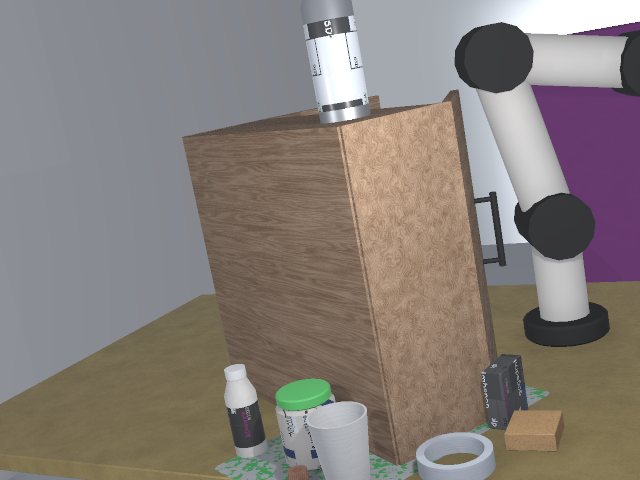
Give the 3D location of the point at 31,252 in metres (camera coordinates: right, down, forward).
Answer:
(-1.251, 0.054, 3.636)

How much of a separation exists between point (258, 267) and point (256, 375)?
0.217 m

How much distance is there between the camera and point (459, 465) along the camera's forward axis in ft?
3.328

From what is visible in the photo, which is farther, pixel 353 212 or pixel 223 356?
pixel 223 356

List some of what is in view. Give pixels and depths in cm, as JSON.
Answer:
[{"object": "bottle", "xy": [244, 413], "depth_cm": 118.1}]

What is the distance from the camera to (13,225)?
3.562 metres

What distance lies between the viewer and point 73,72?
12.816 ft

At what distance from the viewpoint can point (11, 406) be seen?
1.596 metres

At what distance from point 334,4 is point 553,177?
1.658 feet

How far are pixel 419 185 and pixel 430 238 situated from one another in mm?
71

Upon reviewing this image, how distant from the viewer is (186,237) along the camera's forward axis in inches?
179.19

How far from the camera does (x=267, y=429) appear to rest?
127.9 centimetres

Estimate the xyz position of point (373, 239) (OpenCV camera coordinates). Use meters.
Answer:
(0.066, -0.001, 1.039)

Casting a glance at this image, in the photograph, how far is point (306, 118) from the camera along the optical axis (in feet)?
4.201

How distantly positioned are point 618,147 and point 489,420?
1326 millimetres

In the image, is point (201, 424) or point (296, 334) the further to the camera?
point (201, 424)

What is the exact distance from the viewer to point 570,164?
230.8cm

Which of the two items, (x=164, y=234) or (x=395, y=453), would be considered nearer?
(x=395, y=453)
